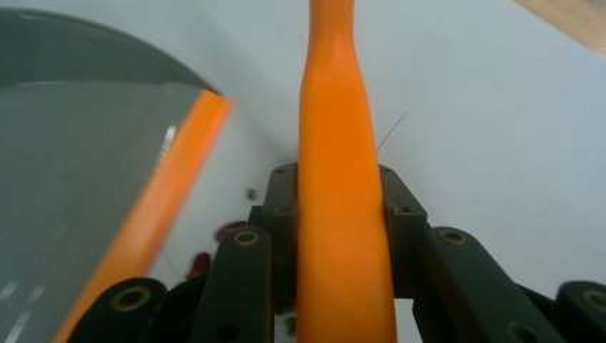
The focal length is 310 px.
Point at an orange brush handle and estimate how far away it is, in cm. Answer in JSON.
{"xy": [343, 286], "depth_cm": 7.2}
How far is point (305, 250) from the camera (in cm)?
7.7
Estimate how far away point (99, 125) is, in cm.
16.2
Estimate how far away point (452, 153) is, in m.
0.171
